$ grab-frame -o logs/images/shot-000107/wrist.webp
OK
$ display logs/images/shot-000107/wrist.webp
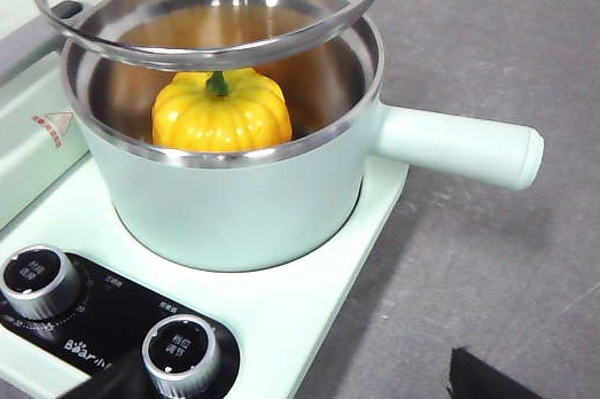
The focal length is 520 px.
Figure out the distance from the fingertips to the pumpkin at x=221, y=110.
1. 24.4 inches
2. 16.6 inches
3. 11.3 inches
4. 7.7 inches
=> 4.
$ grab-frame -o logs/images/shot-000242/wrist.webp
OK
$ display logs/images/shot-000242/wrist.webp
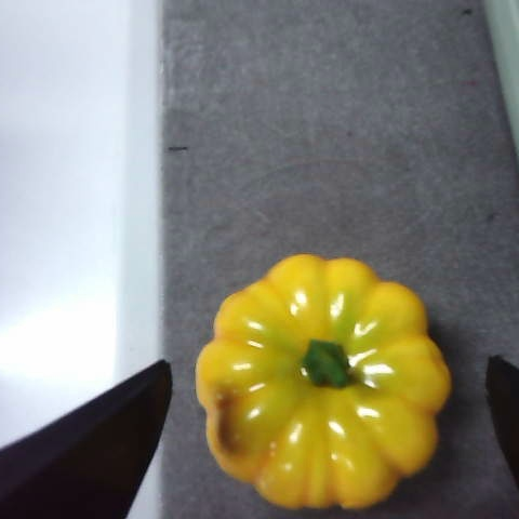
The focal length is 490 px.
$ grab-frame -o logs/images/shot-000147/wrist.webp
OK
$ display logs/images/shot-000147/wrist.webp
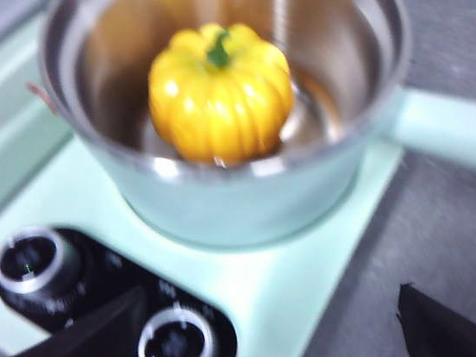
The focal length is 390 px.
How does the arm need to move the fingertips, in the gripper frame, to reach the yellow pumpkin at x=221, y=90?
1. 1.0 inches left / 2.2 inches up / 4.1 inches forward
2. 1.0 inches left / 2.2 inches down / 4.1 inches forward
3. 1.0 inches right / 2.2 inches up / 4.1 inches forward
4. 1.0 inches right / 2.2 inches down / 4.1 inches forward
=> 1.
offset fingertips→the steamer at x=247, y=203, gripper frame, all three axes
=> 0.4 inches left / 0.6 inches up / 1.7 inches forward
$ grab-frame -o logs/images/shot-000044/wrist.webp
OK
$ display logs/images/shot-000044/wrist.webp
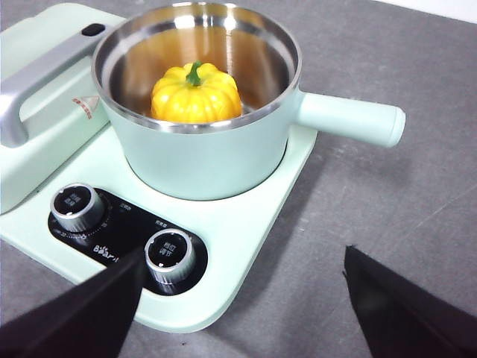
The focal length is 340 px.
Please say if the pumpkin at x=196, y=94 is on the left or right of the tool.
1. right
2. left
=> 2.
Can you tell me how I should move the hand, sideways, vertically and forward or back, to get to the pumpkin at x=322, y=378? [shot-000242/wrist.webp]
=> 0.1 inches left / 0.1 inches down / 0.0 inches forward
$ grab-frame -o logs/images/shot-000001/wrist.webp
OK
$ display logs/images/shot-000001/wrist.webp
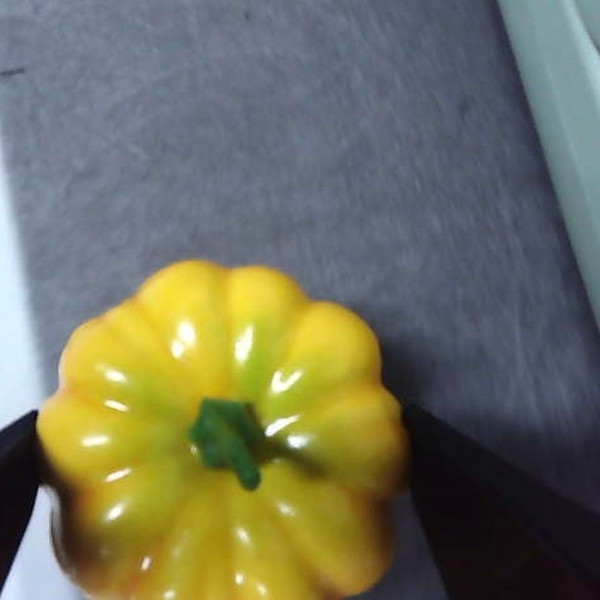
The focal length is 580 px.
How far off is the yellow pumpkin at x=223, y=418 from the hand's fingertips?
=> 1.2 inches
